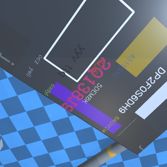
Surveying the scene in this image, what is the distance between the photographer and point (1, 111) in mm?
115

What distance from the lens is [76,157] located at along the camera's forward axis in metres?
0.13

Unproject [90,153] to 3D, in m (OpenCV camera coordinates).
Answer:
(0.005, 0.050, 0.127)

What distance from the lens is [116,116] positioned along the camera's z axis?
69mm

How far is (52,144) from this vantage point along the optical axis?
0.12 metres

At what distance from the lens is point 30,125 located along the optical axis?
119 mm

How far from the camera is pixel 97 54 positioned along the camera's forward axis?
0.194 feet

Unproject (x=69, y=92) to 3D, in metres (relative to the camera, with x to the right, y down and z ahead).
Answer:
(-0.005, 0.003, 0.065)

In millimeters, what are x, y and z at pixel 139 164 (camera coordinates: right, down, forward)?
(41, 59, 131)

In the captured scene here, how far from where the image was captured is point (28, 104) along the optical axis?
11.2 cm

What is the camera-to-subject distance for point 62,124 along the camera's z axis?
0.12 meters

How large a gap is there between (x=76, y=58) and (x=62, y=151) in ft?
0.29

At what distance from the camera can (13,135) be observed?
122 millimetres

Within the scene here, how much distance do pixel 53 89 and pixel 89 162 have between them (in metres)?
0.08
